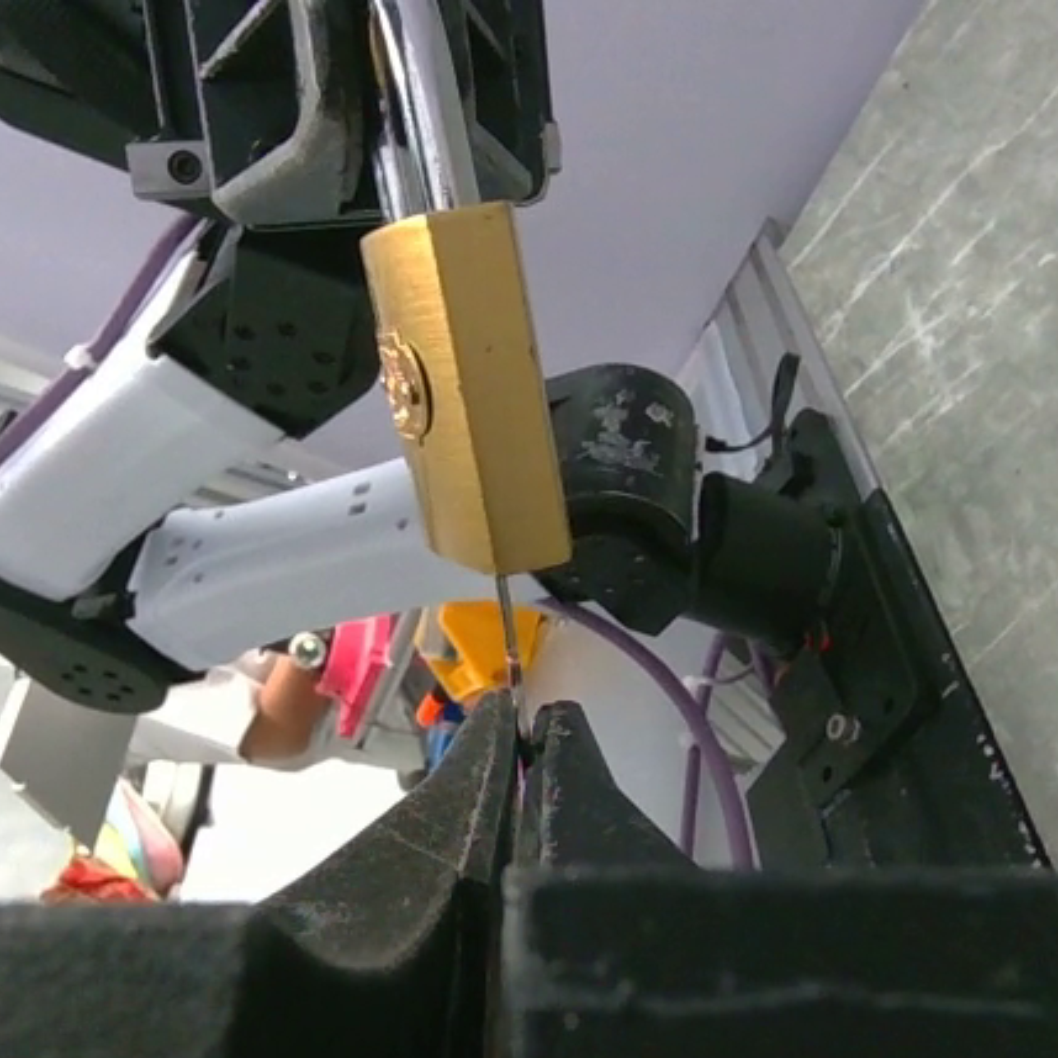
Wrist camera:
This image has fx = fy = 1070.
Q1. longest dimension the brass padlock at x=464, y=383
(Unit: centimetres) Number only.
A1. 3.8

